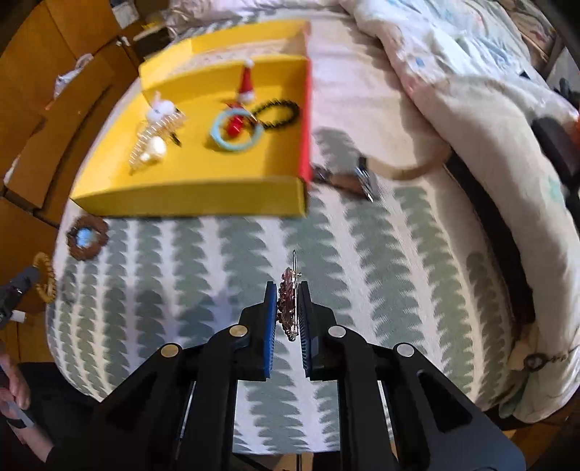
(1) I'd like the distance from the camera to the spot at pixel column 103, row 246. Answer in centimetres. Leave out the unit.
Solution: 24.7
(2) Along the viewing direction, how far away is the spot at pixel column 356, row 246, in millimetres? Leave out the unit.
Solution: 205
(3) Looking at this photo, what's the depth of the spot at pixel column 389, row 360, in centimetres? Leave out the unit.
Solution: 6.5
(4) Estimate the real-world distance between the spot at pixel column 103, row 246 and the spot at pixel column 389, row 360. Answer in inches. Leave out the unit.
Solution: 14.0
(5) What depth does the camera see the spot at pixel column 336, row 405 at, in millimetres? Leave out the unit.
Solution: 158
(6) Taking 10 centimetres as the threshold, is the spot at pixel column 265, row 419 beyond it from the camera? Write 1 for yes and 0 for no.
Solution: 1
